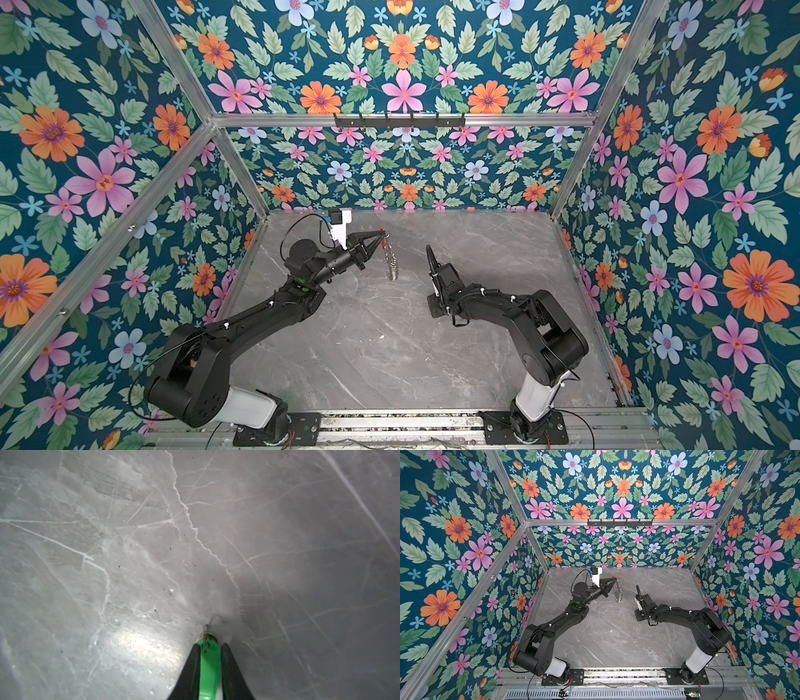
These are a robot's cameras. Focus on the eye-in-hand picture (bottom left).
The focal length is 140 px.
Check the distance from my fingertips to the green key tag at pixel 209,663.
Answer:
Close to 8 mm.
